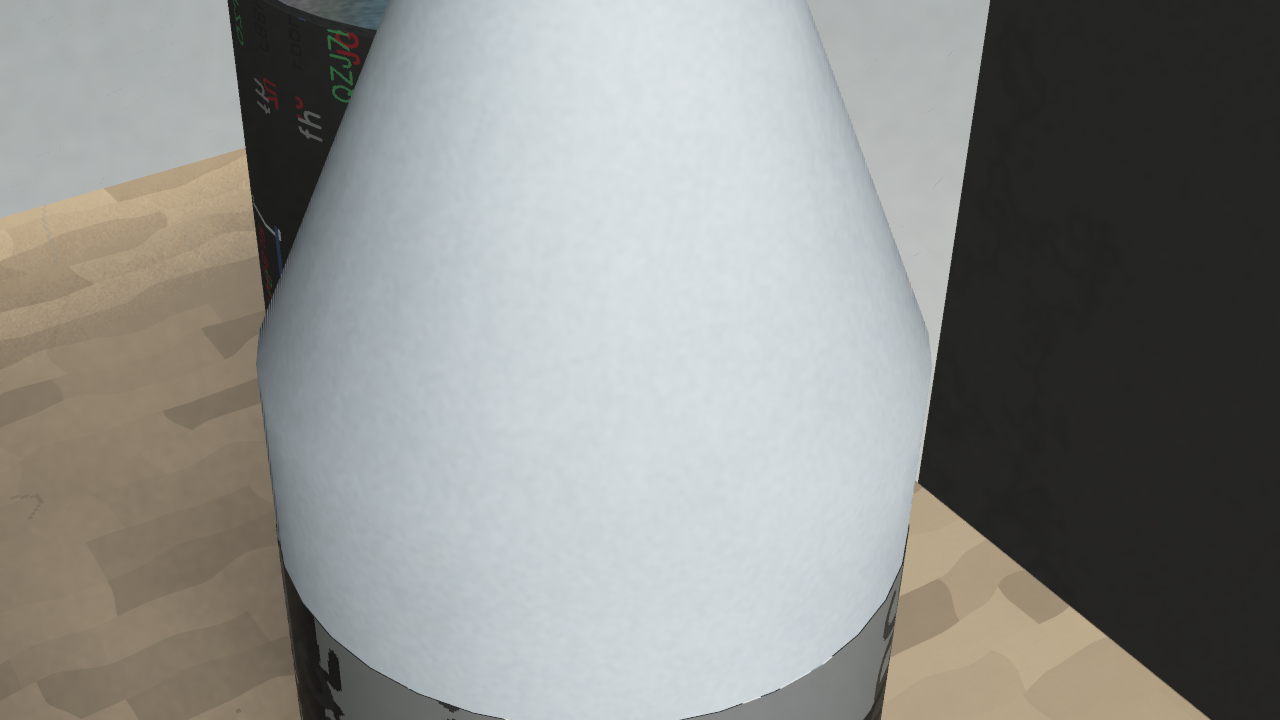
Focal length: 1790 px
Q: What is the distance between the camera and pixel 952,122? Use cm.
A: That's 193.8 cm.
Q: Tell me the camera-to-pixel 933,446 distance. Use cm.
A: I'd estimate 66.1 cm.
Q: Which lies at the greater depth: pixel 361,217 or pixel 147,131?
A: Farther: pixel 147,131
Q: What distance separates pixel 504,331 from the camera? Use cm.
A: 12.3 cm from the camera.
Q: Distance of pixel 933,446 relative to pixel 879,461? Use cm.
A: They're about 53.5 cm apart.
